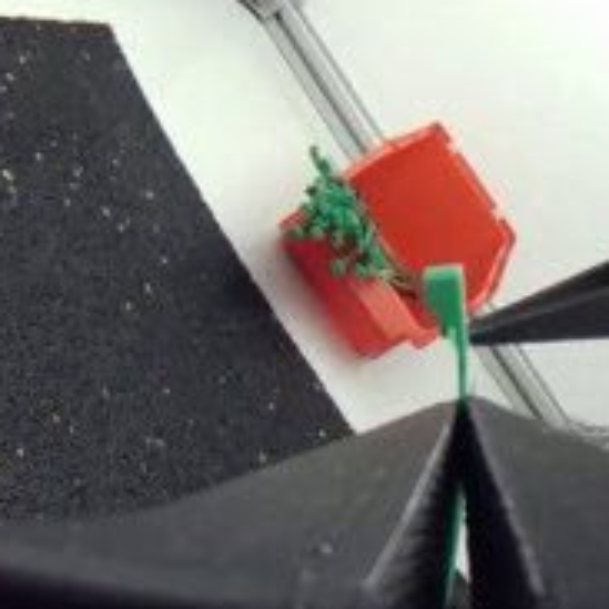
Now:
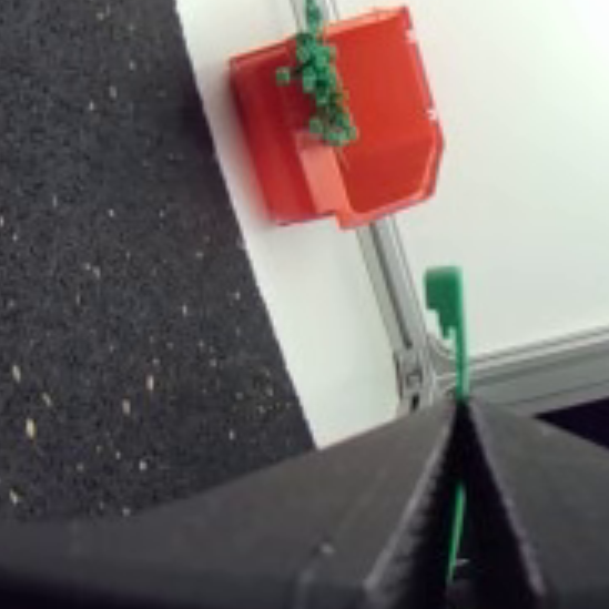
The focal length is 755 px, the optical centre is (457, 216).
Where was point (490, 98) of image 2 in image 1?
[554, 179]
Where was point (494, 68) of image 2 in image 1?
[548, 150]
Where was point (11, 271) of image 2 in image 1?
[72, 456]
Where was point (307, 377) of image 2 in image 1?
hidden
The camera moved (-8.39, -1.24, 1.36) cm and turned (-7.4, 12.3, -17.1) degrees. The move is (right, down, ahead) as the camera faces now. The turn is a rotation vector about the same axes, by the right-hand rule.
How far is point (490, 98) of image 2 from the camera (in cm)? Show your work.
Match in image 1: (554, 179)
Lens distortion: small
With the camera's turn undone = (554, 179) rotated by (7.4, -12.3, 17.1) degrees = (415, 88)
Disparity in x = 415 - 490 = -75 px
Pixels from centre = 415 - 457 = -42 px
Depth = (focal length * move right - pixels from centre * move ahead) / disparity = (755 * (-8.39) - (-42) * 1.36) / (-75) = (-6334.45 - (-57.12)) / (-75) = -6277.33 / (-75) = 83.7 cm
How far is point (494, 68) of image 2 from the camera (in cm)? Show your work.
Match in image 1: (548, 150)
Lens distortion: small
With the camera's turn undone = (548, 150) rotated by (7.4, -12.3, 17.1) degrees = (418, 58)
Disparity in x = 418 - 494 = -76 px
Pixels from centre = 418 - 457 = -39 px
Depth = (focal length * move right - pixels from centre * move ahead) / disparity = (755 * (-8.39) - (-39) * 1.36) / (-76) = (-6334.45 - (-53.04)) / (-76) = -6281.41 / (-76) = 82.7 cm
